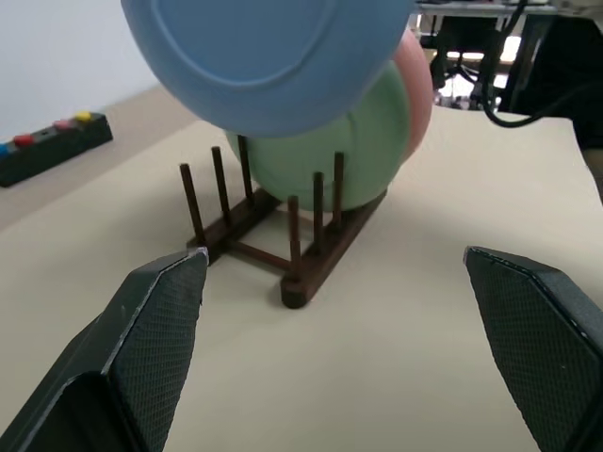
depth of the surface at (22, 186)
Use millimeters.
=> Around 468 mm.
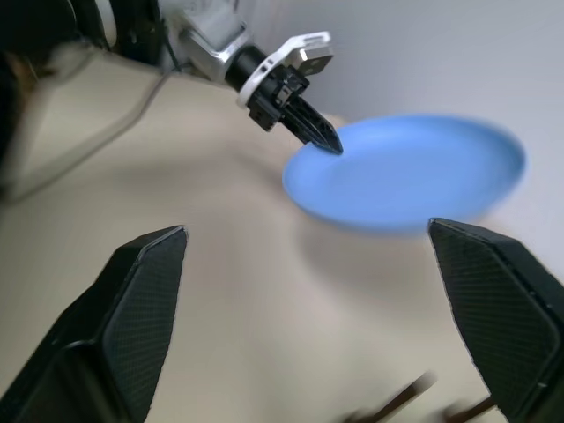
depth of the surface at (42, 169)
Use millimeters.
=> Around 364 mm.
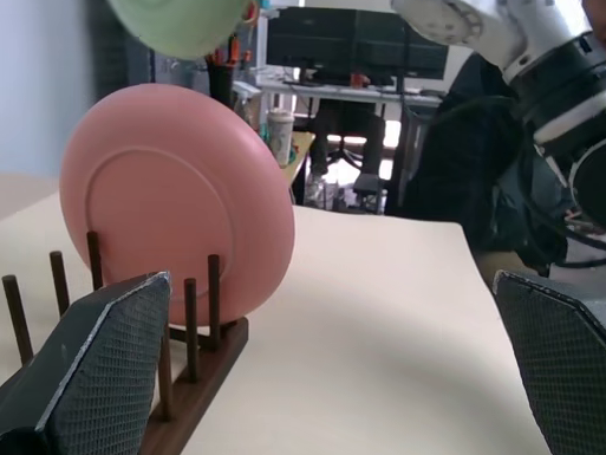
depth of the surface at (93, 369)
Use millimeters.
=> Around 65 mm.
